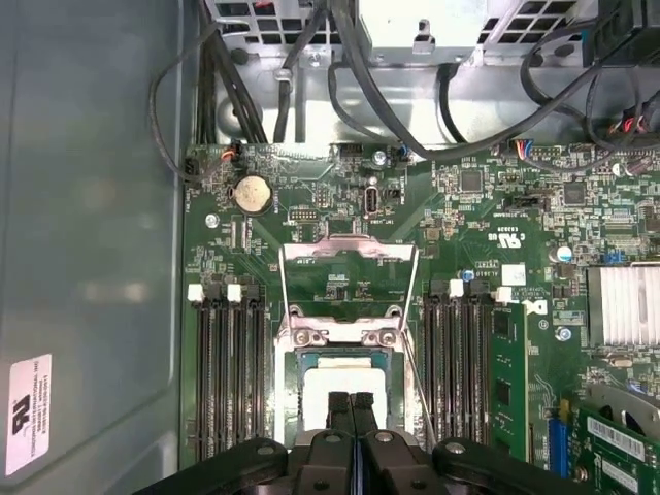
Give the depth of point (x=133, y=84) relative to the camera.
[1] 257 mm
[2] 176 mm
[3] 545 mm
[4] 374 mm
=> 2
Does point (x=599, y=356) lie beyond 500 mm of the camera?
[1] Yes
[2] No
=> 2
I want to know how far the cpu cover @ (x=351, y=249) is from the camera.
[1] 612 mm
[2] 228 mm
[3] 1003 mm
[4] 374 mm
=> 2
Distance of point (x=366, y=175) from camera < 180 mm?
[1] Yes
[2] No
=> 2
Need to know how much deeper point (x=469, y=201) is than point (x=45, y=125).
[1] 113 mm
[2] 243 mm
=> 1
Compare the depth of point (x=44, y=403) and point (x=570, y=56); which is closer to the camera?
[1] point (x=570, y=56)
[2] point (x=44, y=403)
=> 2
